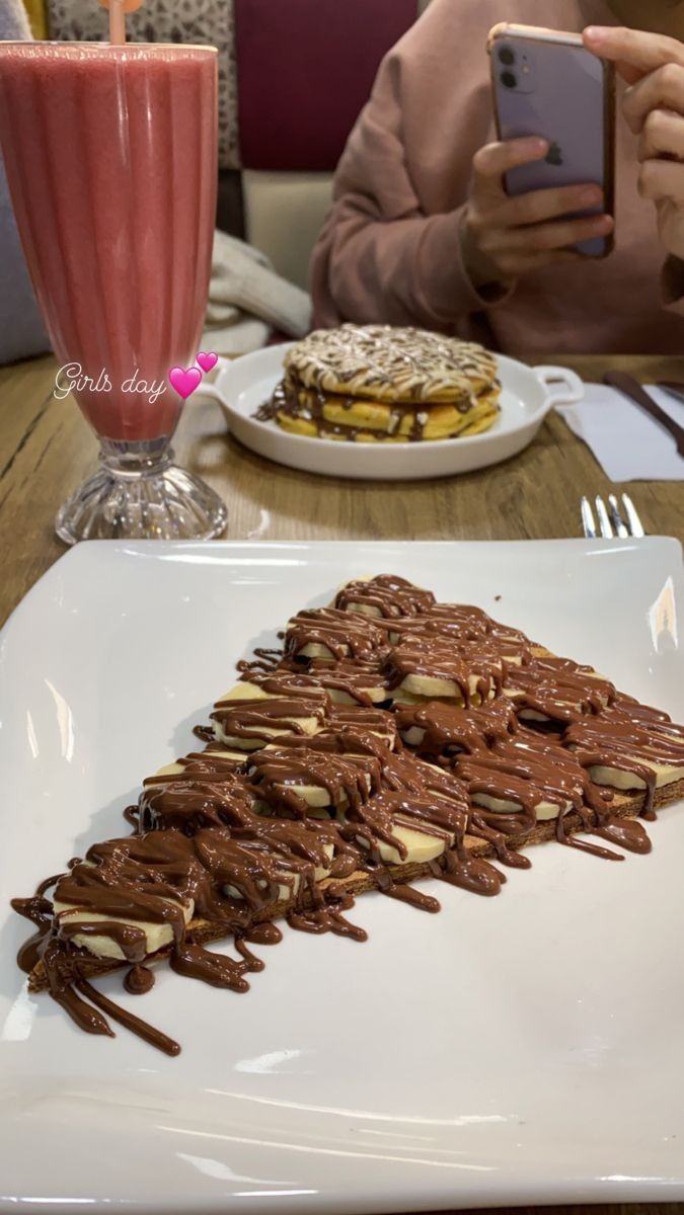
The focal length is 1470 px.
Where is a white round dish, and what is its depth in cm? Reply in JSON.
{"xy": [387, 458], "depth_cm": 85.2}
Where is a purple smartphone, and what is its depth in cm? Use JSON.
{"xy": [556, 111], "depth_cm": 90.4}
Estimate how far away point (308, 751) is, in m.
0.620
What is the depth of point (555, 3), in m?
1.065
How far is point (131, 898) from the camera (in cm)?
56.9
